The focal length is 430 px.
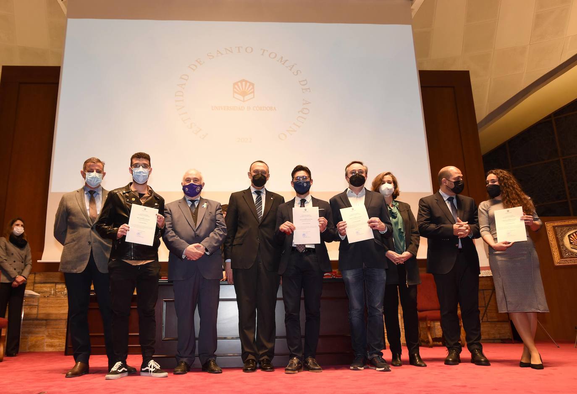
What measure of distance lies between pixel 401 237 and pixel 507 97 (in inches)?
208

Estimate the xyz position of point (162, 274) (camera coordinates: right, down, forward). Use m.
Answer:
(-1.67, 1.03, 5.66)

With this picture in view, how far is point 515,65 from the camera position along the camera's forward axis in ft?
23.0

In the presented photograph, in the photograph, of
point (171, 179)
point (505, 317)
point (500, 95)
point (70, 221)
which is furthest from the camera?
point (500, 95)

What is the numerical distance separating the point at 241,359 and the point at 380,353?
1.13m

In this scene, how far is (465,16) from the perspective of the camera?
6.67 meters

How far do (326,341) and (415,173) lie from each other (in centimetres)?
265

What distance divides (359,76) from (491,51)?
2833 mm

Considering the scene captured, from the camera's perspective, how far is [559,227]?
19.9 ft

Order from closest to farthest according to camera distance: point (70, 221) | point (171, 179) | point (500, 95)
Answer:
point (70, 221) → point (171, 179) → point (500, 95)

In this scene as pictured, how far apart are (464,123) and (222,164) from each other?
3.88 metres

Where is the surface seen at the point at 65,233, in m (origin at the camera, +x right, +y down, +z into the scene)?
(-1.69, 0.28, 3.24)

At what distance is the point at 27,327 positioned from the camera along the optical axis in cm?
558

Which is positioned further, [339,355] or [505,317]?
[505,317]

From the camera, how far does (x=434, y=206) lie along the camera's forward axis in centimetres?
354

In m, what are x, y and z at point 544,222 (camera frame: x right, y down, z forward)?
(3.75, 0.38, 6.26)

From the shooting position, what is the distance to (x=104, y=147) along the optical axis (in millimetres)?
5086

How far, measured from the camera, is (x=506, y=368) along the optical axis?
307cm

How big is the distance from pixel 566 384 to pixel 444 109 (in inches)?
195

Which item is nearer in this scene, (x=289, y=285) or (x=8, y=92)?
(x=289, y=285)

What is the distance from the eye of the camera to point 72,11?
5.44 metres

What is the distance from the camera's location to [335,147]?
210 inches

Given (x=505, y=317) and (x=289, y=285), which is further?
(x=505, y=317)
